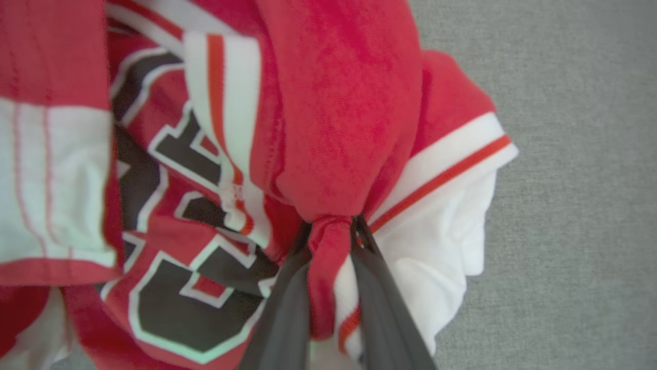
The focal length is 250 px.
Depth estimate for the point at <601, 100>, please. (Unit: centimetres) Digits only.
12.3
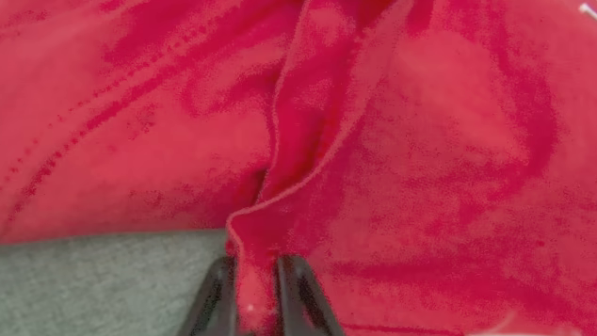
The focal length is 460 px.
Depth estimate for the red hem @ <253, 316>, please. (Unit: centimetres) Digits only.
8.3
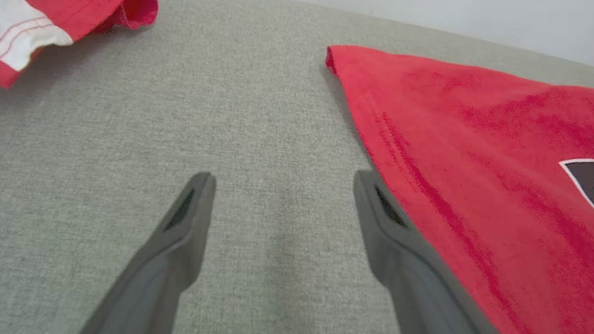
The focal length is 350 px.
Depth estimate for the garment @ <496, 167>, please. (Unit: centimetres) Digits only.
19.2
